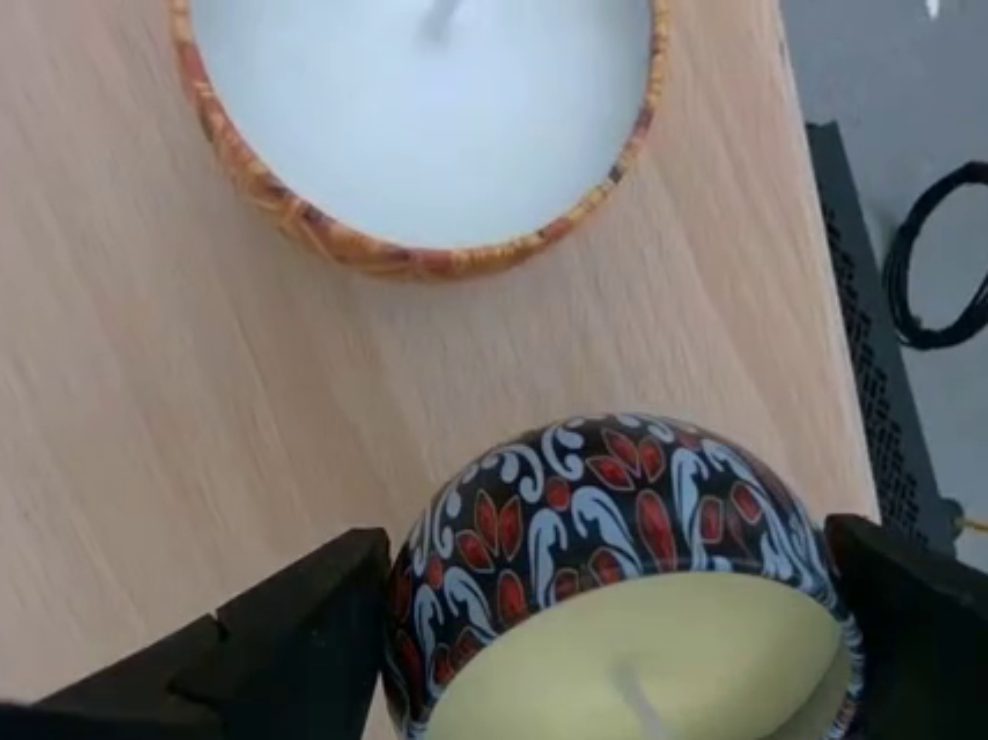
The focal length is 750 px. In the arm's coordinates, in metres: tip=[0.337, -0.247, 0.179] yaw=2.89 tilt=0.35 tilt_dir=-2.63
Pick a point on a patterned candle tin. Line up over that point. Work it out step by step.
Patterned candle tin: pixel (616, 637)
Going straight down, the gripper lands at: (605, 547)
Offset right in the image: about -0.006 m
Offset up in the image: about -0.006 m
Image right, in the arm's axes = (cos(yaw), sin(yaw)) = (cos(2.89), sin(2.89)) = (-0.969, 0.249)
Image up, in the arm's axes = (-sin(yaw), cos(yaw)) = (-0.249, -0.969)
Move = offset right * image right + offset up * image up = -0.006 * (-0.969, 0.249) + (-0.006) * (-0.249, -0.969) = (0.007, 0.004) m
Goal = tip + move = (0.337, -0.247) + (0.007, 0.004) = (0.344, -0.243) m
Distance to move = sqrt(0.007^2 + 0.004^2) = 0.008 m
Lined up before the move (within 0.02 m)? 0.008 < 0.02, so yes
